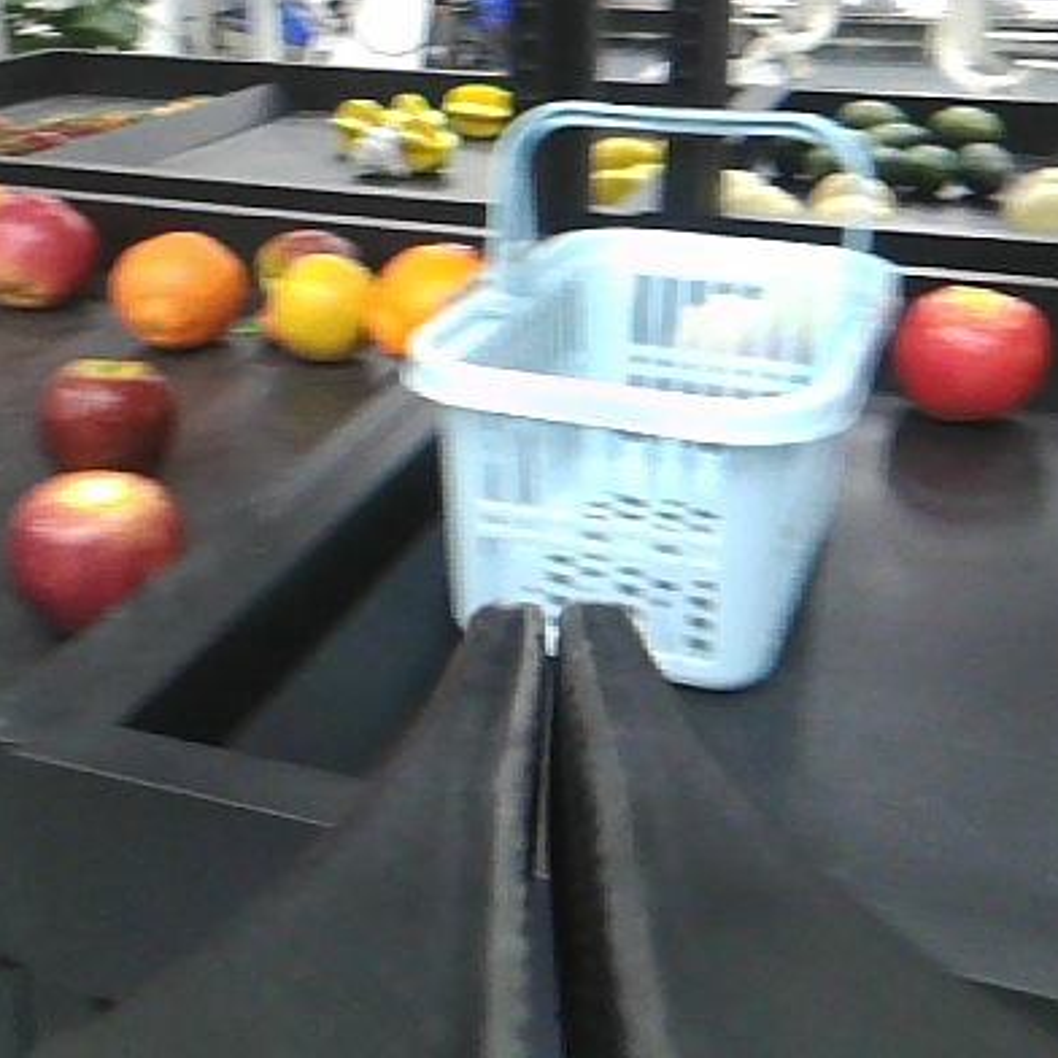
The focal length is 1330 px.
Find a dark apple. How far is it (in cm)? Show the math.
Pixel: (106, 411)
Endpoints: (38, 410), (176, 419)
Span in pixels = √((176 − 38)² + (419 − 410)²) = 138 px
True span ≈ 7.6 cm
Depth = focal length × true span ÷ span in pixels = 1330 × 7.6 ÷ 138 = 73.2 cm
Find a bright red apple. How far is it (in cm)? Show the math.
Pixel: (41, 246)
Endpoints: (24, 307), (52, 194)
Span in pixels = √((52 − 24)² + (307 − 194)²) = 116 px
True span ≈ 9.9 cm
Depth = focal length × true span ÷ span in pixels = 1330 × 9.9 ÷ 116 = 113.5 cm
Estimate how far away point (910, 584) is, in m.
0.700
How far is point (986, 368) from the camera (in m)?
0.870
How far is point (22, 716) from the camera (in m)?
0.473
